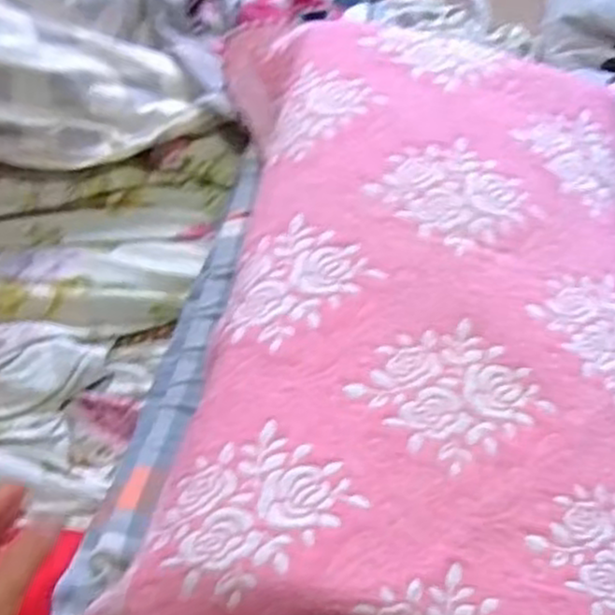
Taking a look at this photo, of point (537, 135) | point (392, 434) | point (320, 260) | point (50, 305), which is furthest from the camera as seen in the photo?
point (50, 305)

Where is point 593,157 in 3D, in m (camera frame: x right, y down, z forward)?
(0.293, -0.148, 0.733)

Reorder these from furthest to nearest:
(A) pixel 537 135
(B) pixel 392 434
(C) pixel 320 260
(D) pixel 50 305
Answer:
(D) pixel 50 305, (A) pixel 537 135, (C) pixel 320 260, (B) pixel 392 434

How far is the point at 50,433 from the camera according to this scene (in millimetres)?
790

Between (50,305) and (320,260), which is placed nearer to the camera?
(320,260)

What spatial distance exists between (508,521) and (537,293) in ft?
0.68

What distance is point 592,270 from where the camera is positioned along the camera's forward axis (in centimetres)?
65.1

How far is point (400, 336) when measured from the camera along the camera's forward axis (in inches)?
23.23

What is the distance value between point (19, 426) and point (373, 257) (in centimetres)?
42.0

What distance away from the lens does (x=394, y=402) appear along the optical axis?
55.6cm

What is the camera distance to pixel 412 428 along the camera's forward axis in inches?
21.58

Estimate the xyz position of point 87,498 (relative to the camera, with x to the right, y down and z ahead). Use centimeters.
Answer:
(-20.7, 18.8, 71.8)

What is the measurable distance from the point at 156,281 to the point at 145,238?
64 mm

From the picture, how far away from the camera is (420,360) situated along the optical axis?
57.7cm

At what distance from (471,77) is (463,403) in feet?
1.20

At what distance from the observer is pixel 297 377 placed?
56.9 cm

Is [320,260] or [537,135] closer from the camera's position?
[320,260]

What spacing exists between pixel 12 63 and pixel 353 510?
2.044ft

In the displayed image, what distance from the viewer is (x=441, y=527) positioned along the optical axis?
51.1cm

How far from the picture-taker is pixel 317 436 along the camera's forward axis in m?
0.54

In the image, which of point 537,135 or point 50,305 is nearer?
point 537,135

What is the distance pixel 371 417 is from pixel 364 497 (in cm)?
6.4

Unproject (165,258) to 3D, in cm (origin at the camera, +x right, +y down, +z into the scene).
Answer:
(-15.6, -4.9, 88.4)
